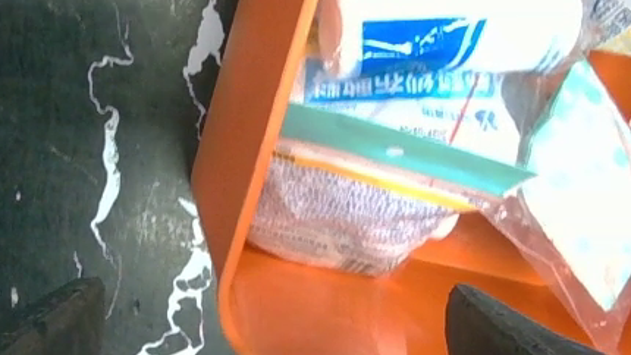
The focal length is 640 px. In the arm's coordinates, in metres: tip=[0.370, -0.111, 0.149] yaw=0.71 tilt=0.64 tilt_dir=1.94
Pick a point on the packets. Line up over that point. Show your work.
Packets: pixel (451, 38)
Going straight down, the gripper lands at: (203, 178)
Error right in the image: about 0.071 m
Error up in the image: about 0.058 m
Image right, in the arm's axes = (cos(yaw), sin(yaw)) = (cos(0.71), sin(0.71)) = (0.758, 0.652)
Image up, in the arm's axes = (-sin(yaw), cos(yaw)) = (-0.652, 0.758)
Move = error right * image right + error up * image up = 0.071 * (0.758, 0.652) + 0.058 * (-0.652, 0.758) = (0.016, 0.090) m
Goal = tip + move = (0.370, -0.111) + (0.016, 0.090) = (0.386, -0.021) m
Distance to move = sqrt(0.016^2 + 0.090^2) = 0.091 m
Lined up before moving (within 0.02 m)? 0.091 >= 0.02, so no
